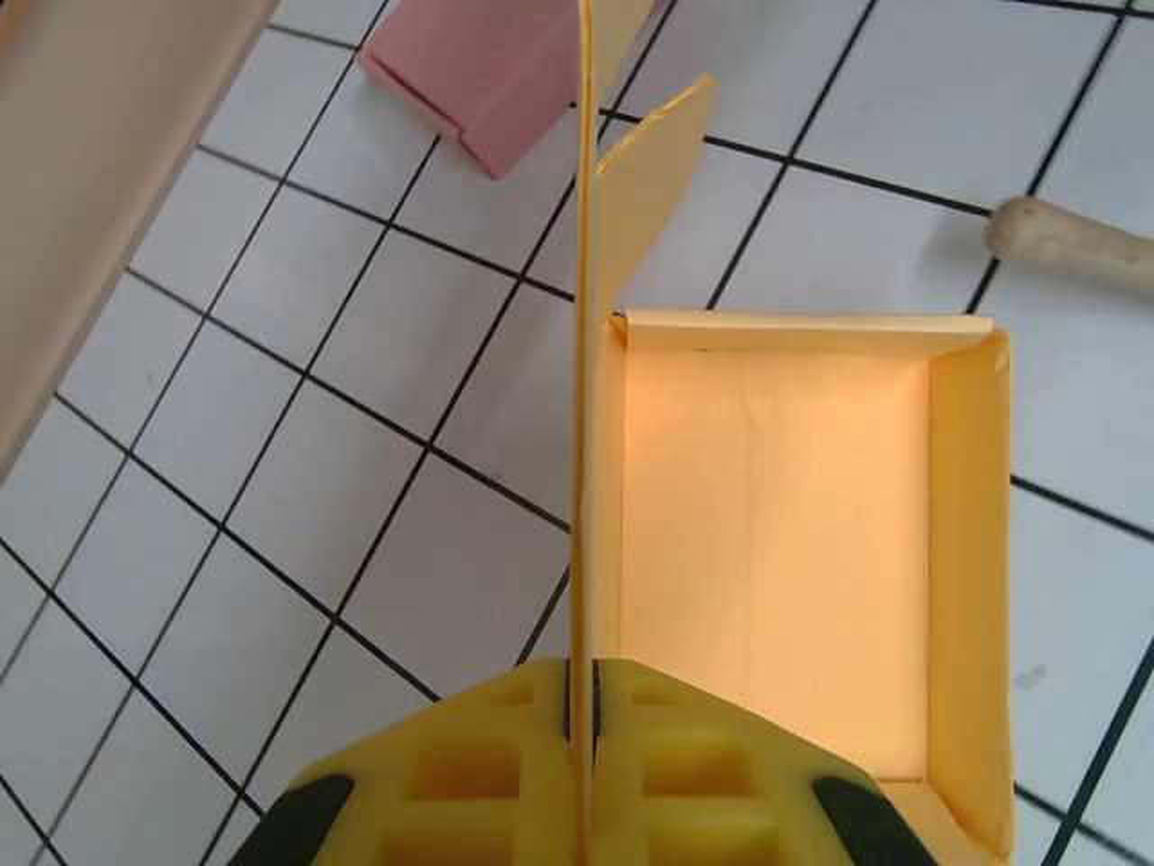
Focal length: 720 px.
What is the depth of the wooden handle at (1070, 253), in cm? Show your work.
Physical size ~ 2.0 cm
Endpoints: (1065, 275), (1080, 215)
Size in pixels = sqrt((1080 - 1065)**2 + (275 - 215)**2) = 62 px
Depth = focal length * physical size / size in pixels = 720 * 2.0 / 62 = 23.2 cm
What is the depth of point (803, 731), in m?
0.215
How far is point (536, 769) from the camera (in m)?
0.065
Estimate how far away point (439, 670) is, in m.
0.335
